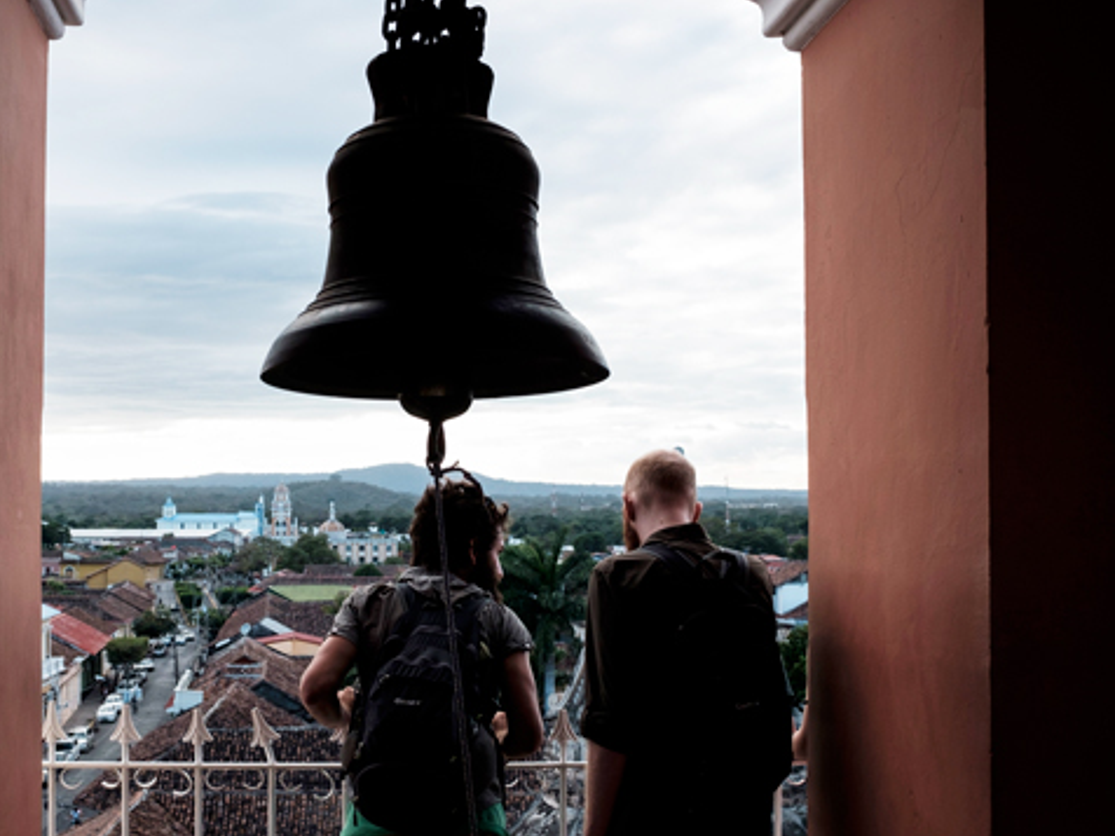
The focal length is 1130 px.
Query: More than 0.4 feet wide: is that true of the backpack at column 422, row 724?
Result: yes
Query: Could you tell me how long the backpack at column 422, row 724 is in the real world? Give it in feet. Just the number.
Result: 1.7
